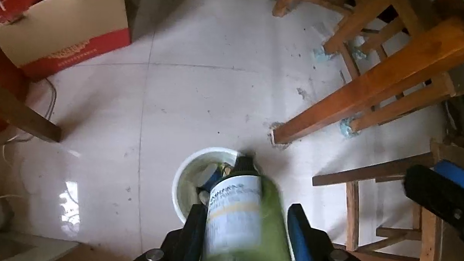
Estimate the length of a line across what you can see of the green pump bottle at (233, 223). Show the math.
Real size: about 3.2 cm
Edge pixels: (206, 221), (285, 227)
Size in pixels = sqrt((285 - 206)^2 + (227 - 221)^2) = 79 px
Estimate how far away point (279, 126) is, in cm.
66.1
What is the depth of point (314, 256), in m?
0.08
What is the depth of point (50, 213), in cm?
46.1
